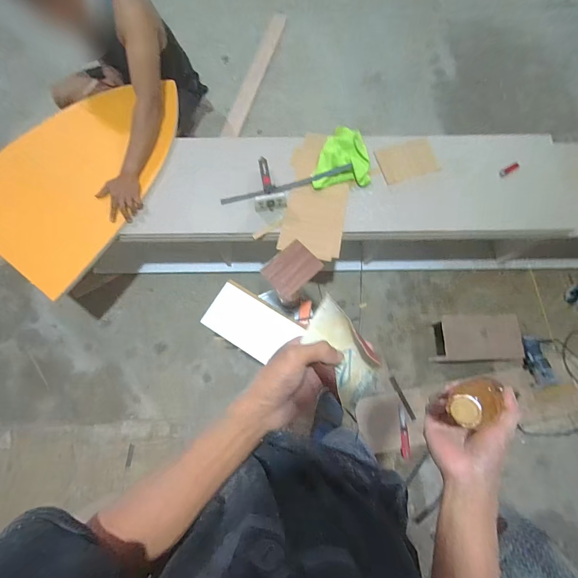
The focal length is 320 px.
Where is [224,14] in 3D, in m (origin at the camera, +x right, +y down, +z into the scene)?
(-0.390, -1.656, 1.915)

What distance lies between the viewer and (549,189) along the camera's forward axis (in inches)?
52.43

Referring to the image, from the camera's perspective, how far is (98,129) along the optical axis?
49.43 inches

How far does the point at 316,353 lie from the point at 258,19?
2.245m

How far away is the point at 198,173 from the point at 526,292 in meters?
1.513

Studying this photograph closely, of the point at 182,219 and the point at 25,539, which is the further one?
the point at 182,219

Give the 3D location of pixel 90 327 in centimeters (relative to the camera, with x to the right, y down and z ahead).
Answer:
(-89.3, 17.3, 142.7)

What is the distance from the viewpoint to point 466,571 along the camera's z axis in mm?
339

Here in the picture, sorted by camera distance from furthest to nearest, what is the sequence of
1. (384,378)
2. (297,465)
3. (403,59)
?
(403,59), (384,378), (297,465)

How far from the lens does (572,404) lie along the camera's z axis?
4.334 feet

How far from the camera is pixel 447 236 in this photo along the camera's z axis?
3.852 feet

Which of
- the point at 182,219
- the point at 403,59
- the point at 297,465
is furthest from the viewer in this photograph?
the point at 403,59

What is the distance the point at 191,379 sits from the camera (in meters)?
1.397

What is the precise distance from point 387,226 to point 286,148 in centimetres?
47.1

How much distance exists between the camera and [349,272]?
4.887 ft

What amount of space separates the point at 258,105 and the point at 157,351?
1.414 metres

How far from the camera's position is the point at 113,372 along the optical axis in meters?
1.411

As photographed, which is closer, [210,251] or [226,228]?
[226,228]

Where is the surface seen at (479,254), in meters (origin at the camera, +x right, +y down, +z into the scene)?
(0.963, -0.173, 1.606)

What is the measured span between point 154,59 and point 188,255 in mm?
740

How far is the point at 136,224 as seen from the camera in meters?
1.120

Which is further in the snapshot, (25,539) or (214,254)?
(214,254)

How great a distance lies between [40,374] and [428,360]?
1.690m
